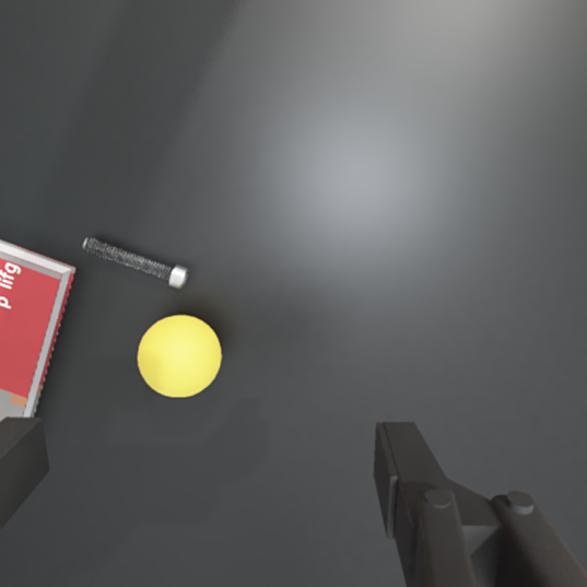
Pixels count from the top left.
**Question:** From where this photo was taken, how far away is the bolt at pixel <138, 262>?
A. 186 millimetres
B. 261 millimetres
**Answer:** B

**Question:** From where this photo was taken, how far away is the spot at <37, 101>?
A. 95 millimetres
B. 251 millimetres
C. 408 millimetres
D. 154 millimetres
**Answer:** B

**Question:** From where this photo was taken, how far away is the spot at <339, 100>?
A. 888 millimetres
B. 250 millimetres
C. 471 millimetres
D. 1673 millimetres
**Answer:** B

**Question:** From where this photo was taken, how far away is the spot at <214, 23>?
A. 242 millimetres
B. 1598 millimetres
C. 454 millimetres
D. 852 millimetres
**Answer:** A

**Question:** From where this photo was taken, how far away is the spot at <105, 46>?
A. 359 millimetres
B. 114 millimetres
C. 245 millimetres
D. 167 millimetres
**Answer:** C

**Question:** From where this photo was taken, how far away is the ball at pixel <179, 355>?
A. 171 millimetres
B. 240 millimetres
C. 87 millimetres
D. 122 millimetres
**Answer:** B

